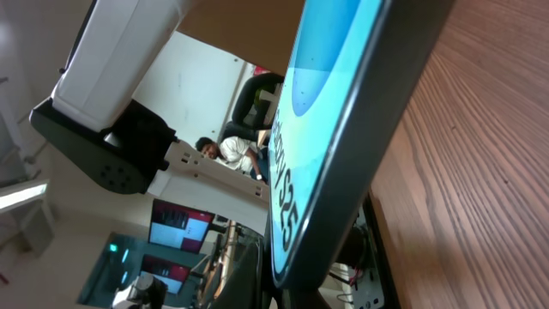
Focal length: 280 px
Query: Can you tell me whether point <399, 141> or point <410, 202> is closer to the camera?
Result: Point <410, 202> is nearer.
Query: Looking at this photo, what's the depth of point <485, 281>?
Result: 11.1 inches.
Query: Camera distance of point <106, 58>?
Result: Close to 9.7 inches.
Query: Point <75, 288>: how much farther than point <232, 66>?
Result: Close to 21.0 inches.
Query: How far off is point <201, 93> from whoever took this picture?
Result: 116.9 inches, roughly.
